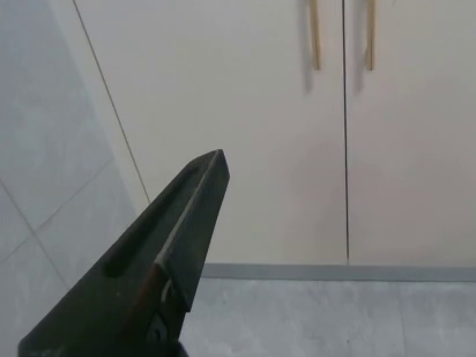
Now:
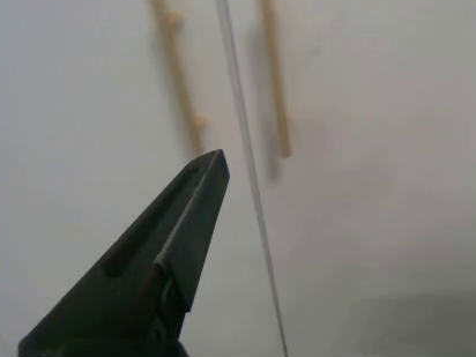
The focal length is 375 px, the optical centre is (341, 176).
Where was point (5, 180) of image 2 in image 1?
[200, 86]
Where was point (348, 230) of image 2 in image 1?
[404, 130]
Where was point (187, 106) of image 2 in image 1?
[320, 39]
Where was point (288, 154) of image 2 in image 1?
[374, 72]
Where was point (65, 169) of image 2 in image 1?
[237, 79]
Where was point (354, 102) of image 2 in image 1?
[416, 40]
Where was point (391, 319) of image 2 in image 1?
[427, 207]
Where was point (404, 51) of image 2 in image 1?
[448, 9]
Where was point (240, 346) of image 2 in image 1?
[318, 226]
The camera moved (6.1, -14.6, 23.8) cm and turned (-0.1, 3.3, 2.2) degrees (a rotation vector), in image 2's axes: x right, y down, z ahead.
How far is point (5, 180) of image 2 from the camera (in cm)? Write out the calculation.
In image 1: (200, 86)
Lens distortion: too large to triangulate
Depth by eye ≈ 37.0 cm
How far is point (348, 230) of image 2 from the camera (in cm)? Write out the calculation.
In image 1: (404, 130)
Lens distortion: small
Corrected for the turn = (404, 130) rotated by (0.1, -3.3, -2.2) degrees = (380, 128)
Shift in y = 128 - 230 = -102 px
Pixels from centre = 128 - 176 = -48 px
Depth = (focal length · move down - pixels from centre · move ahead) / shift = (375 · (-14.6) - (-48) · 23.8) / (-102) = (-5475 - (-1142.4)) / (-102) = -4332.6 / (-102) = 42.5 cm
